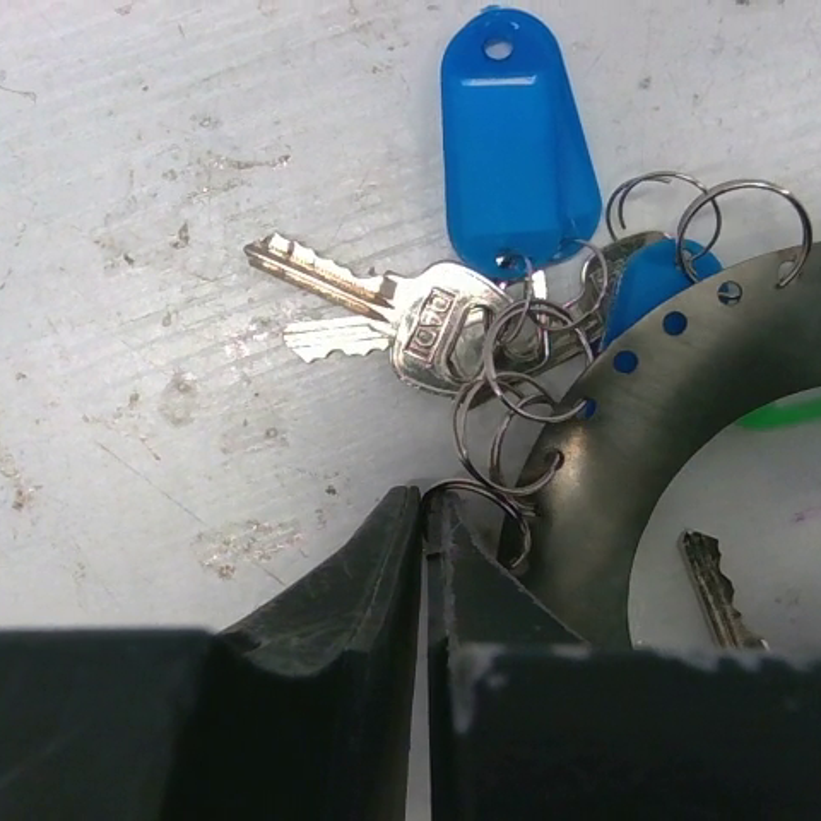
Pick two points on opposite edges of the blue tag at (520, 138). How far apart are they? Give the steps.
Physical size ≈ 2.7 cm
Endpoints: (445, 157), (580, 124)
Apparent size = √((580 - 445)² + (157 - 124)²) = 139 px
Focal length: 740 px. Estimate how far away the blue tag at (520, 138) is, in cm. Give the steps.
Depth = focal length · physical size / apparent size = 740 · 2.7 / 139 = 14.4 cm
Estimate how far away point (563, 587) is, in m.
0.146
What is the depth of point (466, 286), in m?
0.147
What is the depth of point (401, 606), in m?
0.099
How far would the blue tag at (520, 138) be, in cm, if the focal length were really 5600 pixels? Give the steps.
Depth = focal length · physical size / apparent size = 5600 · 2.7 / 139 = 108.8 cm
